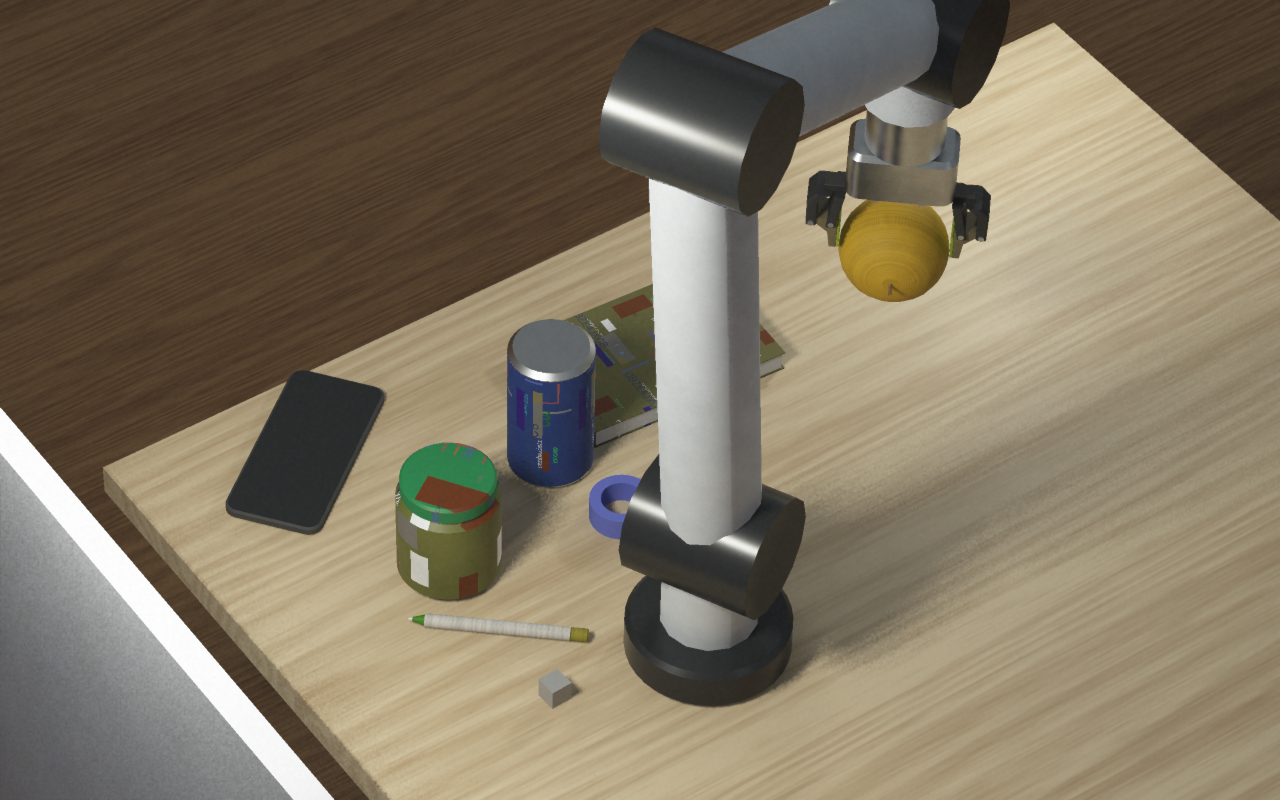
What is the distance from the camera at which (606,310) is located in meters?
3.910

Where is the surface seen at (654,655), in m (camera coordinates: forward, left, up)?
(3.634, -0.011, -0.185)

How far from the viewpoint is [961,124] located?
161.27 inches

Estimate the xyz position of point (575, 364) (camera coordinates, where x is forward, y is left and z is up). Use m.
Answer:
(3.719, 0.048, 0.026)

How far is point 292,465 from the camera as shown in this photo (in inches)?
149.53

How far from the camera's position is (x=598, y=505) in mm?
3760

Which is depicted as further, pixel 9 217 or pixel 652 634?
pixel 9 217

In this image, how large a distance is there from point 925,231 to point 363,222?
139.7cm

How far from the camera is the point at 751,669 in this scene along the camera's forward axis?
3.629 metres

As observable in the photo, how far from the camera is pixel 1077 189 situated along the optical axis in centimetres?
404.4

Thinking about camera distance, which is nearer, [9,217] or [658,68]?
[658,68]

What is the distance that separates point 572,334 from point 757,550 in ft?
0.940

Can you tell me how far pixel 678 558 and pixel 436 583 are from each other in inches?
8.70

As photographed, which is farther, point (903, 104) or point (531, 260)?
point (531, 260)

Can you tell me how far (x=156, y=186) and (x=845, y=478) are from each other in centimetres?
143.2

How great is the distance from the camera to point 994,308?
3.945 meters

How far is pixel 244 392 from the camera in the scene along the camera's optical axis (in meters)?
4.857
